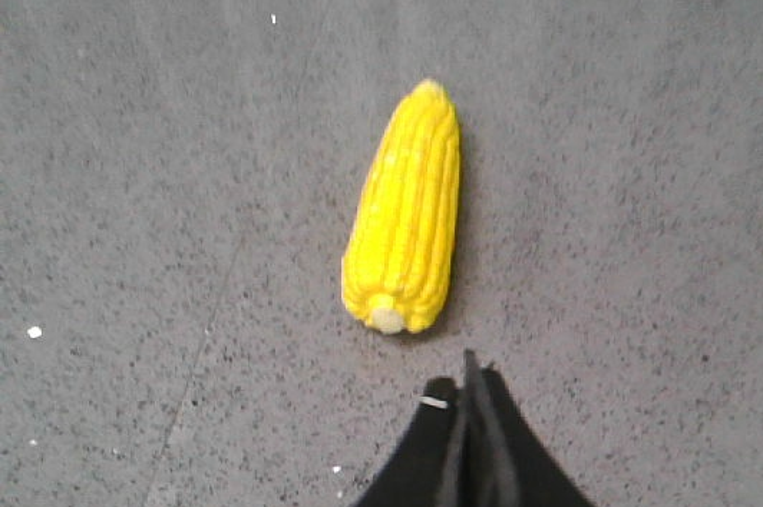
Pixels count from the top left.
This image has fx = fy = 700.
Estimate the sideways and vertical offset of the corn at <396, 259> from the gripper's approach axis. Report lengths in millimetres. The gripper should go 30 millimetres left and 50 millimetres down.
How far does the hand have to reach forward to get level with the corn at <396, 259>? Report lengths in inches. 7.6 inches more.
